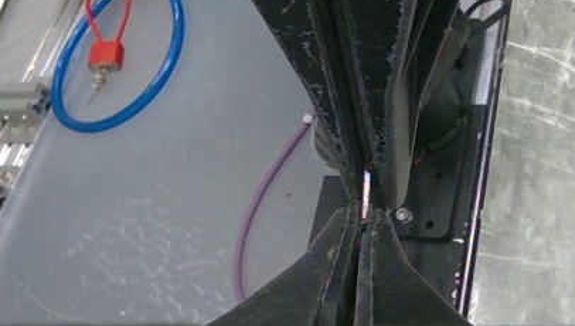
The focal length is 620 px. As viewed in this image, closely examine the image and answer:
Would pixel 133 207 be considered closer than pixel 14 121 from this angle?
Yes

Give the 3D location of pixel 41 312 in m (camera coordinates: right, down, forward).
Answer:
(-0.219, 0.135, 0.601)

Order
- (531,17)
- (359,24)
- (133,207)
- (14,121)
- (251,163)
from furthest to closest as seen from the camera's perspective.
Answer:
(14,121) > (133,207) > (251,163) > (531,17) > (359,24)

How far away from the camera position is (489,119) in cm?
46.7

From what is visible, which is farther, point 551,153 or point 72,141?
point 72,141

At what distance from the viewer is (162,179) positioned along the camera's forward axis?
1.988 ft

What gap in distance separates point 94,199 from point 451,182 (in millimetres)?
361

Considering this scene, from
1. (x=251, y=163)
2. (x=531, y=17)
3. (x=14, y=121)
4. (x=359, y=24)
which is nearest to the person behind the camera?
(x=359, y=24)

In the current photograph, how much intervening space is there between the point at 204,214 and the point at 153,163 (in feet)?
0.31

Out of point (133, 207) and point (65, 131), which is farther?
point (65, 131)

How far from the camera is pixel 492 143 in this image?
1.506 ft

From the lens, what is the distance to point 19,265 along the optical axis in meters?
0.65

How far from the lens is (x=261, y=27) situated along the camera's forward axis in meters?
0.64

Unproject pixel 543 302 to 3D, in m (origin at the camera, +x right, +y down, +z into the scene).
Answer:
(0.170, 0.093, 0.390)

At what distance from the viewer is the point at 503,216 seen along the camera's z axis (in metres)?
0.43

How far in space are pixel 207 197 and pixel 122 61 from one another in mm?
235

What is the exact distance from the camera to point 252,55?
0.62 metres

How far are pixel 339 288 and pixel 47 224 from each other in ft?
2.00

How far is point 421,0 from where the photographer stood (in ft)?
0.45

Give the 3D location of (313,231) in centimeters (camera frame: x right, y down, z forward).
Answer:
(2.2, 5.5, 49.6)

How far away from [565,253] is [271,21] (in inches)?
13.64

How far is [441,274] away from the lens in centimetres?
43.1

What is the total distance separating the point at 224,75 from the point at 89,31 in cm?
23.1
